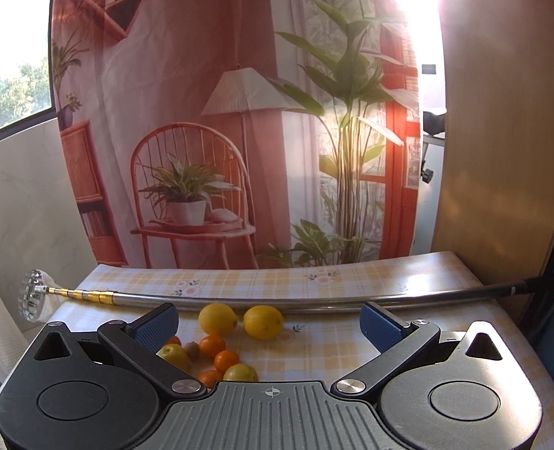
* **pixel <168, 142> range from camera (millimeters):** 777
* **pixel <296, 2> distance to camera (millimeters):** 563
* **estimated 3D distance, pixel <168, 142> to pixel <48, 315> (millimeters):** 624
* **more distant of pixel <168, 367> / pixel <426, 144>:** pixel <426, 144>
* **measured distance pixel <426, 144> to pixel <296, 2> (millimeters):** 631
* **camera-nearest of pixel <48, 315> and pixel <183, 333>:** pixel <183, 333>
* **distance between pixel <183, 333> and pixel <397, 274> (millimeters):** 427
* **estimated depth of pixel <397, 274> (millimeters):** 534
